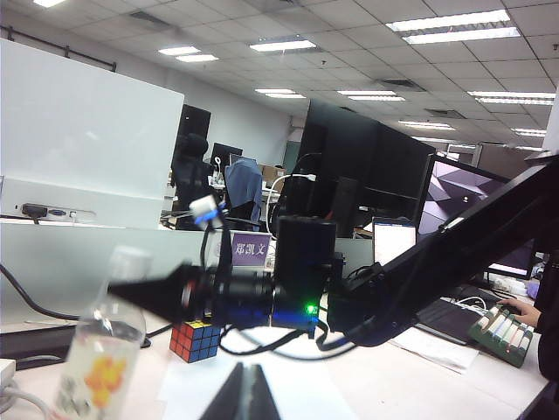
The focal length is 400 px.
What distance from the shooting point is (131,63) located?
20.194 ft

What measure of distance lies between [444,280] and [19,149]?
773 mm

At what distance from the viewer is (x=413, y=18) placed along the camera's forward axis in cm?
353.9

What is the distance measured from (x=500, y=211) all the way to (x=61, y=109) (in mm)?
775

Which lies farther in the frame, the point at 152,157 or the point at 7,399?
the point at 152,157

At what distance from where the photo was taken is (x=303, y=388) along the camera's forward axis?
2.054 ft

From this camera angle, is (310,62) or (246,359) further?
(310,62)

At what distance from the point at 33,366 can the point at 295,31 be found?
4.353 meters

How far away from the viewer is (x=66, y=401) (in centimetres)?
36.7

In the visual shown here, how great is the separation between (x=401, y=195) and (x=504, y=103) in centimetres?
463.3

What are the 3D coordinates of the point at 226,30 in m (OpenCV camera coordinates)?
(-0.698, -2.087, 4.602)

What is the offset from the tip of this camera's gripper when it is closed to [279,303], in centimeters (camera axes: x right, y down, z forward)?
(0.2, 5.1, 28.7)

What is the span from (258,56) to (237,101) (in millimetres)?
1285

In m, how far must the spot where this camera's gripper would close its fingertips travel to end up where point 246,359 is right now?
0.622

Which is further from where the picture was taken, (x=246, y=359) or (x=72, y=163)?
(x=72, y=163)

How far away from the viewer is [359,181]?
4.600 ft

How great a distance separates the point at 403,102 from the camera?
6100 mm

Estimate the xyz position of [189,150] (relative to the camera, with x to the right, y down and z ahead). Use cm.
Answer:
(-58.2, -36.5, 238.0)

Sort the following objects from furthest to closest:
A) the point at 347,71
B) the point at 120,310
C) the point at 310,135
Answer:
the point at 347,71
the point at 310,135
the point at 120,310

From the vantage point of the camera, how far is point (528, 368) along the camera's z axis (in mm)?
911

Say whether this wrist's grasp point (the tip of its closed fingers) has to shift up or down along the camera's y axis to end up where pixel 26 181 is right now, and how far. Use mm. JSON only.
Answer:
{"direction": "up", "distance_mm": 94}

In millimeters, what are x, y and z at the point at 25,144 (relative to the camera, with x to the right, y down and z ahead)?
(-494, -125, 753)

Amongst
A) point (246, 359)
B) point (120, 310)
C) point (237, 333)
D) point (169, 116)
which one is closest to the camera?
point (120, 310)

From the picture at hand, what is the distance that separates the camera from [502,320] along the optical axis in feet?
3.553

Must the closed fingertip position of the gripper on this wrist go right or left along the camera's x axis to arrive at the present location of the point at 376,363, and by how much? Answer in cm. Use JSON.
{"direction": "right", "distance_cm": 18.2}

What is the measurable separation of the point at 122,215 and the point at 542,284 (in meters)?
1.362

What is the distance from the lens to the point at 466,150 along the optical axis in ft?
22.171
